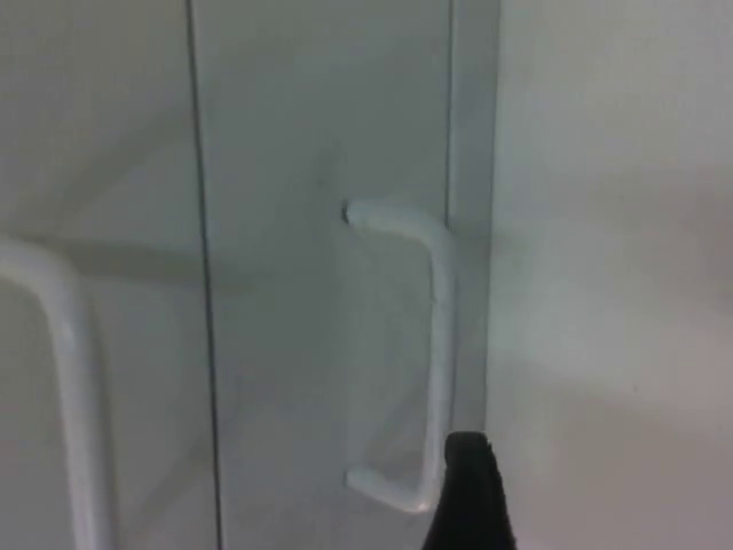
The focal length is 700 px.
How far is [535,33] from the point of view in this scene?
190 mm

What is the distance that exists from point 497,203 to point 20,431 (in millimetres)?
138

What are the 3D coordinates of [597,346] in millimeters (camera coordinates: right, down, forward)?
(61, 16, 190)

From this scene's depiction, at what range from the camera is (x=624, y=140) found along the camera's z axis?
17.7cm

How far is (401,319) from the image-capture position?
0.182 m

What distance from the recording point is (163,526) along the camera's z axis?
140mm

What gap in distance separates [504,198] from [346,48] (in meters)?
0.068

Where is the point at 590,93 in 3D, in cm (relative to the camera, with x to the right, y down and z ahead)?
(5.6, -5.0, 18.1)

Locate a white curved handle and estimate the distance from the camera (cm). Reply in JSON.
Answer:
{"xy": [442, 356], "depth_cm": 19.0}

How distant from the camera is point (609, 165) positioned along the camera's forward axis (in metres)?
0.180

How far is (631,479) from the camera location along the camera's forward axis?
0.188 metres

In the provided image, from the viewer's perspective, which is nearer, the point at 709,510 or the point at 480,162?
the point at 709,510

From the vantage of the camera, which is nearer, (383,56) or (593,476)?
(383,56)

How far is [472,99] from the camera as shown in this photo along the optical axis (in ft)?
0.638

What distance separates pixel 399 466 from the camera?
18.9 centimetres

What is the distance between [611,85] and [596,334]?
0.064 m

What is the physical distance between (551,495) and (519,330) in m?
0.049

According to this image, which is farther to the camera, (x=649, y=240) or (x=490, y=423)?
(x=490, y=423)
